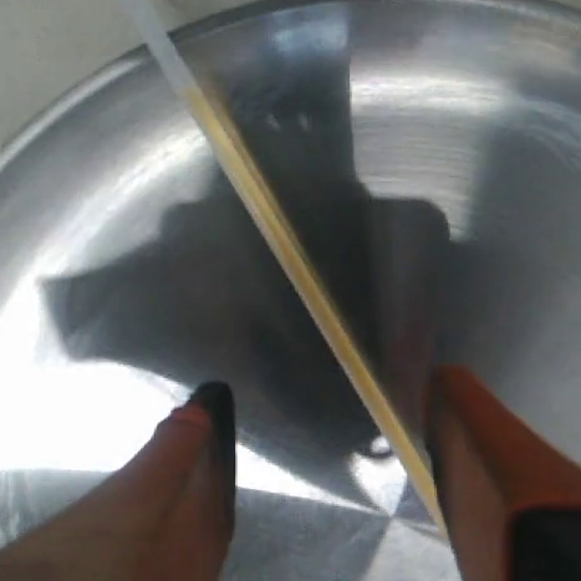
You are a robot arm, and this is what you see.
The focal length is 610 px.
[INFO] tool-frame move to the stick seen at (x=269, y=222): 16 mm to the left, then 29 mm up, then 45 mm forward
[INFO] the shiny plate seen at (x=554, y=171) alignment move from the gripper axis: 55 mm to the right, then 41 mm up
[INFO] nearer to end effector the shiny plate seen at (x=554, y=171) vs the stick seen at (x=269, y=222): The stick
